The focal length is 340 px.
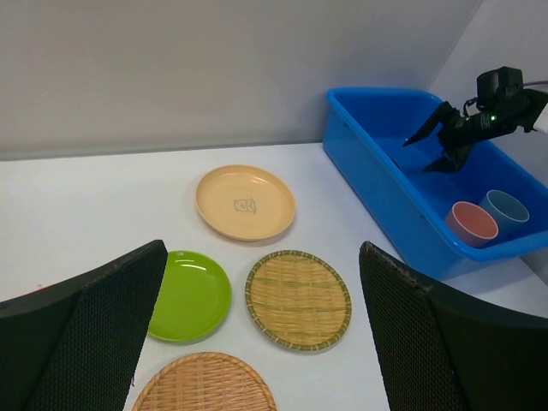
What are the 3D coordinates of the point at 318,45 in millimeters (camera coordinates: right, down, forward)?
(94, -348, 714)

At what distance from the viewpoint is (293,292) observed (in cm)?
55.9

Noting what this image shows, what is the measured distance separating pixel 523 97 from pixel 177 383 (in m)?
0.674

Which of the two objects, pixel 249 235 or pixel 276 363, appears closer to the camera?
pixel 276 363

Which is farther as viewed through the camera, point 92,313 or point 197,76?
point 197,76

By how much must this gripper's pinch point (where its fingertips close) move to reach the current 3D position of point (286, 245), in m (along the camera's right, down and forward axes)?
(0.029, 0.052, 0.485)

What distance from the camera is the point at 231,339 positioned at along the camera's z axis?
490 millimetres

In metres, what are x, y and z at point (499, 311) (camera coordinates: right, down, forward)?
(0.052, 0.024, 0.076)

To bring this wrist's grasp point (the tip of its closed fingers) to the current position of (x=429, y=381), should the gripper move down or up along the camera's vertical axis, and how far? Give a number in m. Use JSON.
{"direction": "down", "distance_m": 0.025}

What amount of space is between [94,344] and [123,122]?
0.673m

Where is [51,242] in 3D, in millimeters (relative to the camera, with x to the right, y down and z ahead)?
(-351, 54, 526)

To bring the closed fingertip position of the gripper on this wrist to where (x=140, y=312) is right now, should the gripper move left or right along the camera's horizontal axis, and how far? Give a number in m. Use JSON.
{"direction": "left", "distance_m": 0.042}

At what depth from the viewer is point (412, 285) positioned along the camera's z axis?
0.309ft

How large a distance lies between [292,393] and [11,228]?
49.9cm

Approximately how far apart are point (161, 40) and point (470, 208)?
2.116 feet

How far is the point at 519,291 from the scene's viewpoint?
700 millimetres

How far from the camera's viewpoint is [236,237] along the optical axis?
1.977 ft

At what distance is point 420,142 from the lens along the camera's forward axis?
97.0cm

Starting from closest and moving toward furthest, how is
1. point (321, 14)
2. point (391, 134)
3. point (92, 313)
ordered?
point (92, 313), point (321, 14), point (391, 134)

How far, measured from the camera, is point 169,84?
0.654m

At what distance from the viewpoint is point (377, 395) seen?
1.585ft

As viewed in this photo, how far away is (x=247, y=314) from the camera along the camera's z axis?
1.708ft

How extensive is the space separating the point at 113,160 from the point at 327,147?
49.8 centimetres

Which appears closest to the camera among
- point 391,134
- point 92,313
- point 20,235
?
point 92,313

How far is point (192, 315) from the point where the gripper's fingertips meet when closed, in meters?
0.387

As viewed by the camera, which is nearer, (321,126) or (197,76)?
(197,76)

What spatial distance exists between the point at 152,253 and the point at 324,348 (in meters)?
0.423
